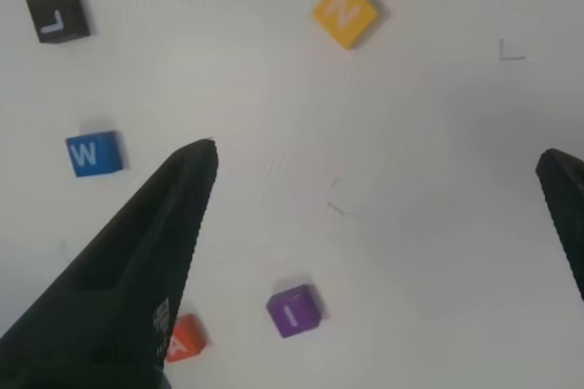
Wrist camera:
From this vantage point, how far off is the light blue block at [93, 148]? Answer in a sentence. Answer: It's 0.307 m away.
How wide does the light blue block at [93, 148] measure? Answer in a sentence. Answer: I'd say 0.034 m.
